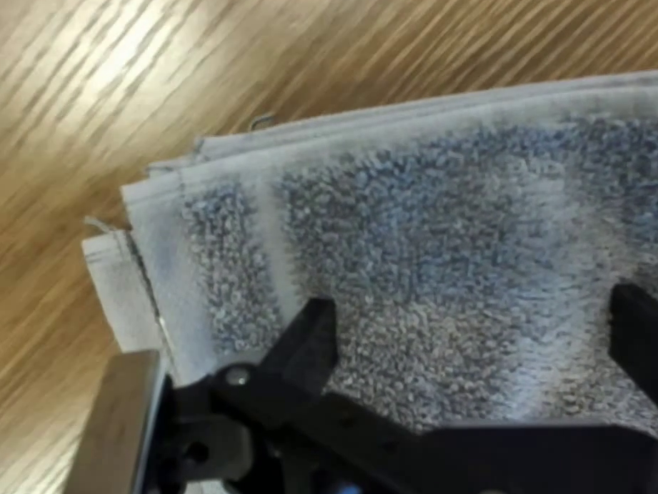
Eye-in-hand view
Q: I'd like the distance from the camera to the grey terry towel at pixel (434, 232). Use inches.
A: Seen from the camera, the grey terry towel at pixel (434, 232) lies at a depth of 6.0 in.
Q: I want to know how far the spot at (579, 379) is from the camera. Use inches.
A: The spot at (579, 379) appears at a camera distance of 6.4 in.
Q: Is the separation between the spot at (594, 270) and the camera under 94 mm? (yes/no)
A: no
